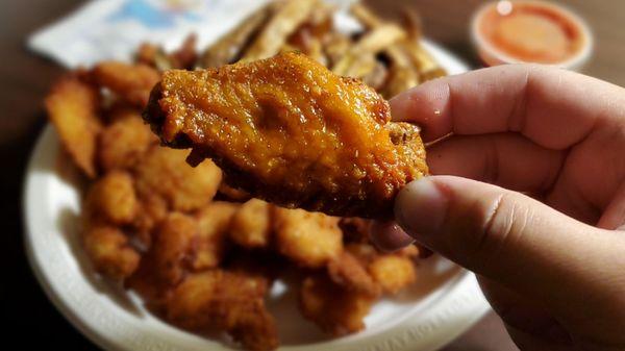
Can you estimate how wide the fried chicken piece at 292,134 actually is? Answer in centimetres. 4.2 cm.
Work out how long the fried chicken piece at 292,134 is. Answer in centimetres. 8.2 cm.
